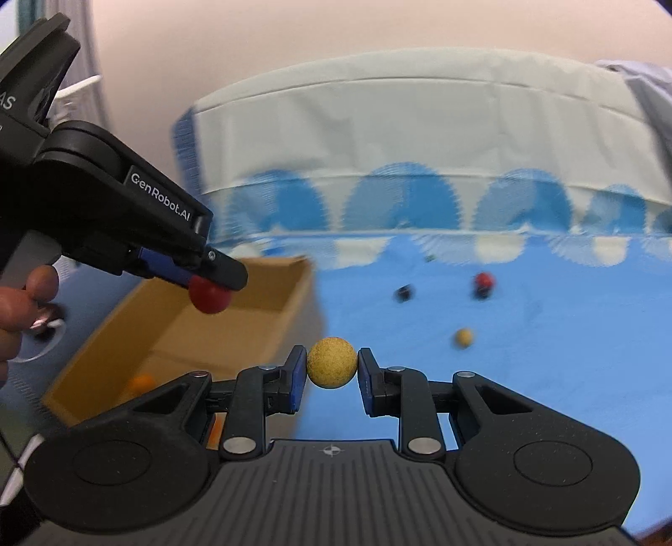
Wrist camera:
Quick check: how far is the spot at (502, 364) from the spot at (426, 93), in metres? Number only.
0.55
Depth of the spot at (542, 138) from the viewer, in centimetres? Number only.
54
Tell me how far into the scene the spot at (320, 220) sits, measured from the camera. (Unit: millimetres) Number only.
724
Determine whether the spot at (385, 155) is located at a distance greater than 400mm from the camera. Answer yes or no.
yes
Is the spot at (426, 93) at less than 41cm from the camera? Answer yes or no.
no
